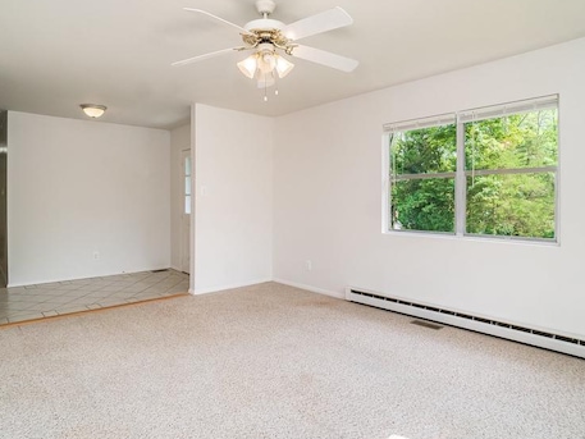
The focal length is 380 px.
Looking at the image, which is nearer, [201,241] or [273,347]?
[273,347]

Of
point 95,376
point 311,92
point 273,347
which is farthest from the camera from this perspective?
point 311,92

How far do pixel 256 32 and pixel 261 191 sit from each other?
3.42 metres

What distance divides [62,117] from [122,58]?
3035 mm

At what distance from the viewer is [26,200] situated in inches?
207

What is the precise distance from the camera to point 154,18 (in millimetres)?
2431

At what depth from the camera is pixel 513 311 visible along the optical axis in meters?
3.33

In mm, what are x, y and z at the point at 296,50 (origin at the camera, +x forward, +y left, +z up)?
(2402, -23, 1098)

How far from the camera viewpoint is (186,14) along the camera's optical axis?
2.38 meters

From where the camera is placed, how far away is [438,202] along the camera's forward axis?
3903 millimetres

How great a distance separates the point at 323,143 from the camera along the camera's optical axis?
4.86m

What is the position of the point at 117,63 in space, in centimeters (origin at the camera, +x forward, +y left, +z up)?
(326, 157, 140)

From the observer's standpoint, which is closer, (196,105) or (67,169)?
(196,105)

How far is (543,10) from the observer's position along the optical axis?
95.9 inches

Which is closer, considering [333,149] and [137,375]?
[137,375]

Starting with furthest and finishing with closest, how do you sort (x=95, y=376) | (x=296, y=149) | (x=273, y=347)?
(x=296, y=149), (x=273, y=347), (x=95, y=376)

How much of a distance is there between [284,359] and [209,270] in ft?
7.54

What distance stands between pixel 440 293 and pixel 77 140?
5472 millimetres

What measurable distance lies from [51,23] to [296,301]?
11.6ft

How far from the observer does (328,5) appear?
231 centimetres

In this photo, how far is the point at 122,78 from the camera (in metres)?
3.69

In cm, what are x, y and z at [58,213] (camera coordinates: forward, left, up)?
(554, 351, 10)

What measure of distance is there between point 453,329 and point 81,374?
3.10 meters
